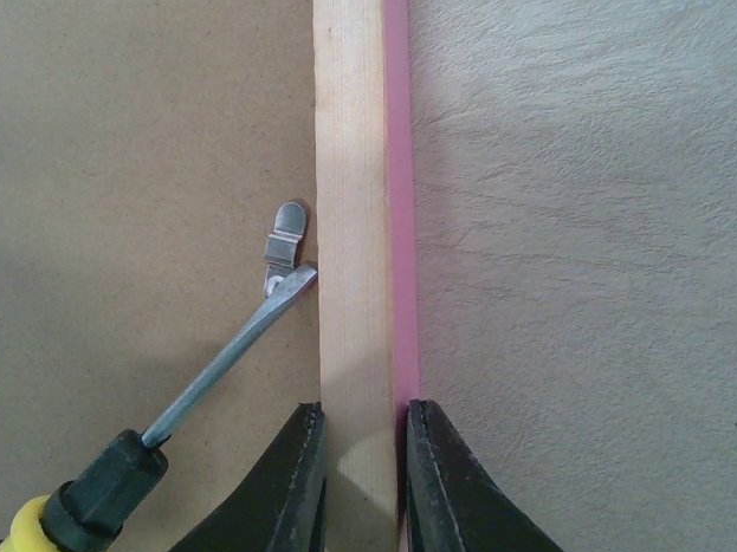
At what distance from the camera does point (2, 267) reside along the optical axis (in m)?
0.14

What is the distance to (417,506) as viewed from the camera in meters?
0.07

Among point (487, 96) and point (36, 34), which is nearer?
point (487, 96)

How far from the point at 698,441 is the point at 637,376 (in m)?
0.01

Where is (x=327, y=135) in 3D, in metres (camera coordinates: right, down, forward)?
(-0.008, -0.028, 0.090)

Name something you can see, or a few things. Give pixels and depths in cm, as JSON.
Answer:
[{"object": "table", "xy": [577, 226], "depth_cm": 9.3}]

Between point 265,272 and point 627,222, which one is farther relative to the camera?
point 265,272

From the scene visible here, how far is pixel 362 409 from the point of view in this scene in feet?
0.28

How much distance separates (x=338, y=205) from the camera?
0.09 m

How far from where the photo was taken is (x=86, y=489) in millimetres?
85

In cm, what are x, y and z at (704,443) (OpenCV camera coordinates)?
(6.2, 3.1, 8.6)

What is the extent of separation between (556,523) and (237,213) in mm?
99

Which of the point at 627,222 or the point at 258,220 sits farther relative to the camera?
the point at 258,220

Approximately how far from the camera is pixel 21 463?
139 millimetres

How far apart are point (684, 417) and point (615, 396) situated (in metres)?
0.01

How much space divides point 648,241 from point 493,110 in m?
0.04

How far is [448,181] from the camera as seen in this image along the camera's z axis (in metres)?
0.10

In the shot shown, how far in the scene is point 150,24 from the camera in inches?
4.89
